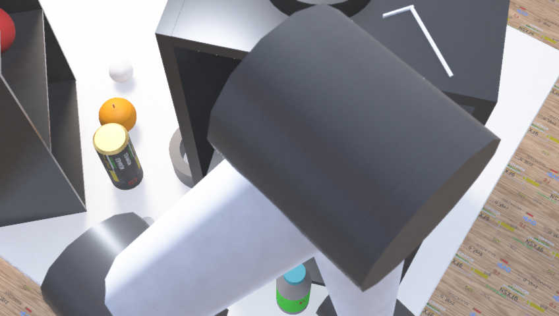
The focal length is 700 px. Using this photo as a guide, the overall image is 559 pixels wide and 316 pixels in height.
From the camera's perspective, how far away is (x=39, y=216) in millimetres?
1102

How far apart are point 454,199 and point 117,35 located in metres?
1.058

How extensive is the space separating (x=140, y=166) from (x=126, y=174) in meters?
0.041

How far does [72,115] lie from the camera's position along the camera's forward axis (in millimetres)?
1193

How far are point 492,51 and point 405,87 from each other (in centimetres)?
31.1

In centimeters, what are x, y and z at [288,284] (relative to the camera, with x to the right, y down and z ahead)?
(1.2, 17.1, 95.0)

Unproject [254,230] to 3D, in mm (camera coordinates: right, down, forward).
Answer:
(-12, 33, 321)

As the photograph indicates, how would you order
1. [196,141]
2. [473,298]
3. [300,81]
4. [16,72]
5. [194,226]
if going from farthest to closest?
1. [473,298]
2. [16,72]
3. [196,141]
4. [194,226]
5. [300,81]

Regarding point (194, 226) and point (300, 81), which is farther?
point (194, 226)

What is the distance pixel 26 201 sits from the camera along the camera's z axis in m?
1.047

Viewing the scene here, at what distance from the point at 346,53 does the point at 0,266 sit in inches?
66.22

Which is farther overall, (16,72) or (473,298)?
(473,298)

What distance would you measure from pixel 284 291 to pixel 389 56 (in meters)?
0.709

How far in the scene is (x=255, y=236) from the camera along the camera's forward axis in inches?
12.73

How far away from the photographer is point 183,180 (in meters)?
1.125

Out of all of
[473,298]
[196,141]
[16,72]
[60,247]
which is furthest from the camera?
[473,298]

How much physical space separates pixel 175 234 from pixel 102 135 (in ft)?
2.286

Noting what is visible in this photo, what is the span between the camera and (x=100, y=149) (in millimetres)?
1020

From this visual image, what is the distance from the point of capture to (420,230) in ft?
0.982

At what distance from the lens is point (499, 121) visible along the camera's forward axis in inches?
47.07

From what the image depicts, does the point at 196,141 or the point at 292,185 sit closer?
the point at 292,185

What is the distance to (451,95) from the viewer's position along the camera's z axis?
0.545 meters

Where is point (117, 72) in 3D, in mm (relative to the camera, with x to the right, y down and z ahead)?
(-276, -146, 1195)
